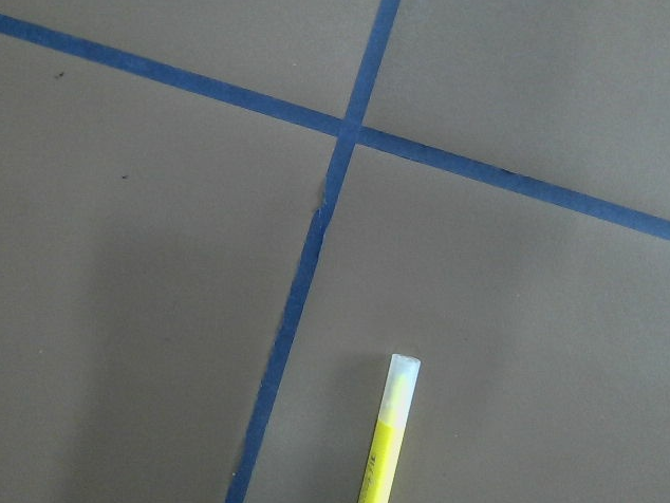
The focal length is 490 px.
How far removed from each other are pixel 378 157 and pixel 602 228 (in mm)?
129

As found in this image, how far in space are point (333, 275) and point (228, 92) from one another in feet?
0.376

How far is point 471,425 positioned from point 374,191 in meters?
0.140

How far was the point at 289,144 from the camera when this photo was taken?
0.874 feet

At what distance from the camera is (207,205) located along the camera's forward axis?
0.267m

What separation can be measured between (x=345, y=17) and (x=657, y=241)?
8.31 inches

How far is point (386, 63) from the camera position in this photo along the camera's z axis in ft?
0.870

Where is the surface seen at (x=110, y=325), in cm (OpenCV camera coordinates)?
(-12.4, 4.1, 26.9)

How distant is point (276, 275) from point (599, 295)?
7.04 inches

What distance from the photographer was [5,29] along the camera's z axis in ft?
0.867

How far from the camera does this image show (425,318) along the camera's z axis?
270 mm

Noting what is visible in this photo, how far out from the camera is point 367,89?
0.266 meters

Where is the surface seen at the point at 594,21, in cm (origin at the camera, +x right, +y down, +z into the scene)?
(14.1, -12.5, 26.5)

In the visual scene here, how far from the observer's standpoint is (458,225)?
0.268 m

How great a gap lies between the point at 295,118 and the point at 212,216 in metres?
0.070

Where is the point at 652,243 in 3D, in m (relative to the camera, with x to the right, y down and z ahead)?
(0.175, -0.004, 0.269)

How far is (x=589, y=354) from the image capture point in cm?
27.1

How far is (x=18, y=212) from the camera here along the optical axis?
0.267 metres
